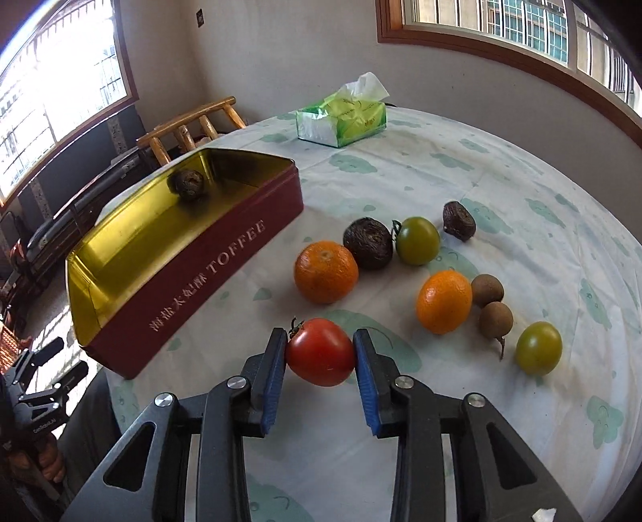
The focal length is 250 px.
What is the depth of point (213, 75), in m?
1.581
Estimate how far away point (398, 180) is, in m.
0.264
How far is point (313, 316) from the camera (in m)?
0.162
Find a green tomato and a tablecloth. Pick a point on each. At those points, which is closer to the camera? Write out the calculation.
Green tomato: pixel (418, 240), depth: about 16.4 cm
Tablecloth: pixel (502, 169), depth: about 28.8 cm
Compare the depths: 16.4 < 28.8
Closer: green tomato
